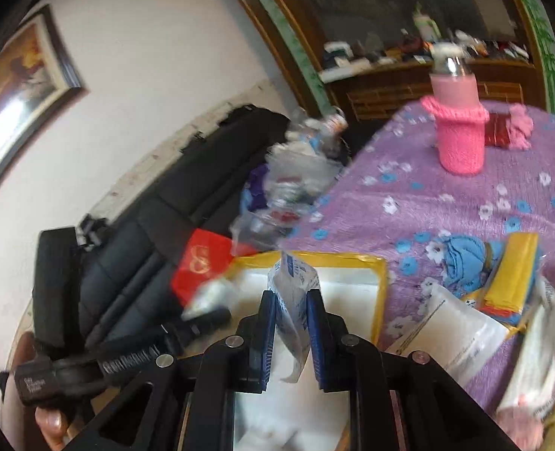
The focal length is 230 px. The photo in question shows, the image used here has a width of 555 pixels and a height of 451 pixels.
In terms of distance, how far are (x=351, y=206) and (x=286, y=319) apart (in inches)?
9.25

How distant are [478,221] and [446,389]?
0.238 m

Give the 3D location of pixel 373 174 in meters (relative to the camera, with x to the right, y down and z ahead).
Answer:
(0.152, -0.082, 0.342)

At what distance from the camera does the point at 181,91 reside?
47.36 inches

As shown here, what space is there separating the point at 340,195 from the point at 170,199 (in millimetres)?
974

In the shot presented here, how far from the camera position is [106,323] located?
815 millimetres

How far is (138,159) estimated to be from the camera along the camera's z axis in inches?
44.65

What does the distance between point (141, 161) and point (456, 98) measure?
1.398 meters

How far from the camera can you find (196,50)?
1.174 meters

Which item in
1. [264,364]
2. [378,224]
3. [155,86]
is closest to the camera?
[264,364]

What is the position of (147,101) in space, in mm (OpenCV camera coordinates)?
(-780, -746, 1091)

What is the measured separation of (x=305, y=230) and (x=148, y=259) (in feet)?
3.051

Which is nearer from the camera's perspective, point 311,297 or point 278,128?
point 311,297

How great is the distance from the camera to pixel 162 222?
1035 mm

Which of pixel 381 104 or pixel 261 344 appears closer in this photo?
pixel 261 344

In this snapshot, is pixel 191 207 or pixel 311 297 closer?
pixel 311 297

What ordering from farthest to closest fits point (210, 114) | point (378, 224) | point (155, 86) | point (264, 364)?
point (210, 114), point (155, 86), point (378, 224), point (264, 364)

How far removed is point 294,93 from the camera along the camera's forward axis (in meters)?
1.538

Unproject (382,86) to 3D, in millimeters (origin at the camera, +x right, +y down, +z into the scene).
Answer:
(576, -797, 1044)

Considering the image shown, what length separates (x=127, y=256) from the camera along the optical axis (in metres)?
0.928

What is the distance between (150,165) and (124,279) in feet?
2.155

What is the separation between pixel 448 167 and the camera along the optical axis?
26.7 centimetres

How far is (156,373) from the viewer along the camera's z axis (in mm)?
56
